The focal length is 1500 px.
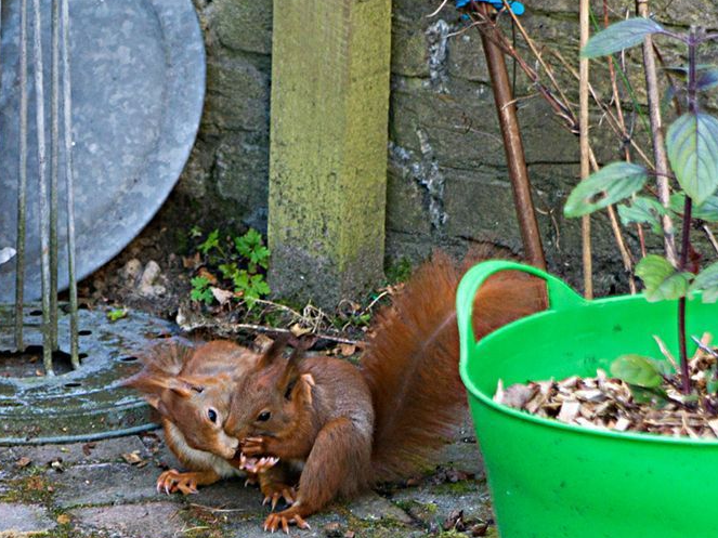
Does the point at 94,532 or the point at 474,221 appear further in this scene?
the point at 474,221

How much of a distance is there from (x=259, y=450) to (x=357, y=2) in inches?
54.6

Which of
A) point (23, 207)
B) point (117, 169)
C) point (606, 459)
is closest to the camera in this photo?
point (606, 459)

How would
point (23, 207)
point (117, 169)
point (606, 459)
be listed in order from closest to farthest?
1. point (606, 459)
2. point (23, 207)
3. point (117, 169)

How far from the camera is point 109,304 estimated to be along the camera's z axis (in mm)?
4495

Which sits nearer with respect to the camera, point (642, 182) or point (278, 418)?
point (642, 182)

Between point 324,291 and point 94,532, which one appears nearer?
point 94,532

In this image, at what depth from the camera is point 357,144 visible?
163 inches

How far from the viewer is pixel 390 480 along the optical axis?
339cm

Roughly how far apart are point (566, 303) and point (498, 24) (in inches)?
58.2

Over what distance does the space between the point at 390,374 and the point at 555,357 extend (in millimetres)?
782

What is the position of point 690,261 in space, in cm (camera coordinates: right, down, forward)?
(50, -1, 227)

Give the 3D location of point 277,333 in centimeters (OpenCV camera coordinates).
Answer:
(-23, 18, 419)

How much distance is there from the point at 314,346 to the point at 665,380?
1.88 meters

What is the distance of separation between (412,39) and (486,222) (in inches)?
21.4

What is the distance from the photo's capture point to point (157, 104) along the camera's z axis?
14.6 feet

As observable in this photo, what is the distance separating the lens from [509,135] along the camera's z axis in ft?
12.2

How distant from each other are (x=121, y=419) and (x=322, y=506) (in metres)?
0.71

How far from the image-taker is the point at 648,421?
2.25m

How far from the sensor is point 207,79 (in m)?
4.52

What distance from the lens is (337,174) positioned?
4.13 metres

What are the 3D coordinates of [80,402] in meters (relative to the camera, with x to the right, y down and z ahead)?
(-0.69, 0.33, 3.70)

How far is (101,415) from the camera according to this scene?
3.66 metres
